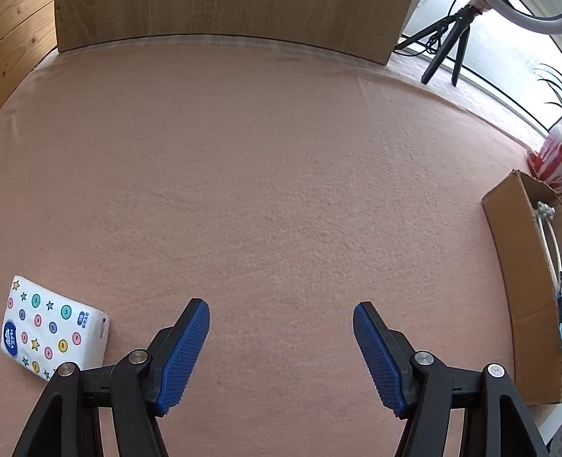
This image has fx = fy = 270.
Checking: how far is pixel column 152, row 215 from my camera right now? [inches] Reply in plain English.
In this image, the depth of pixel column 152, row 215 is roughly 6.7 inches.
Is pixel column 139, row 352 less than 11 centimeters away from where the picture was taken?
yes
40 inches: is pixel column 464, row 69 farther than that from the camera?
no
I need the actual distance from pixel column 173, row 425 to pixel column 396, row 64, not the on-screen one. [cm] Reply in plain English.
A string stretched from pixel column 173, row 425 to pixel column 396, row 64 would measure 55.3 centimeters.
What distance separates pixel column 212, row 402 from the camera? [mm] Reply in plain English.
The range from the camera to pixel column 212, row 402 is 127 millimeters.
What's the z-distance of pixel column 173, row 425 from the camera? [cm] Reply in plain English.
From where the picture was taken, pixel column 173, row 425 is about 11.4 centimeters away.
